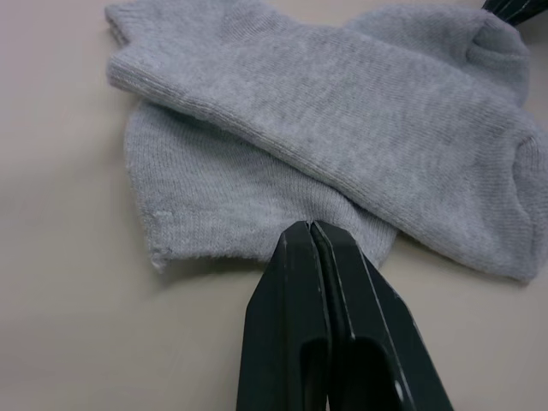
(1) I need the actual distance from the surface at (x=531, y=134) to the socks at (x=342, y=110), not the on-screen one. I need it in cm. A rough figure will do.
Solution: Around 6 centimetres.
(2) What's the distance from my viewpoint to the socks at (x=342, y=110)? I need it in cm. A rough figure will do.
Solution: Around 11 centimetres.
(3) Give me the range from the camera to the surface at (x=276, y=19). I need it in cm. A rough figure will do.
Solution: Around 13 centimetres.
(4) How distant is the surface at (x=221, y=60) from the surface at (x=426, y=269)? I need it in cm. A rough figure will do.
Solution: Around 10 centimetres.
